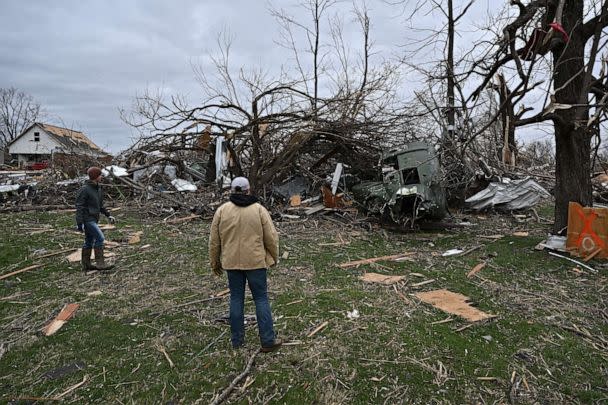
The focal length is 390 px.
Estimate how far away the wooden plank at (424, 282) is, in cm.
576.6
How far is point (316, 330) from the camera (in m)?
4.19
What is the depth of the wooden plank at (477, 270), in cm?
641.0
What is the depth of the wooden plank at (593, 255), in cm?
654.7
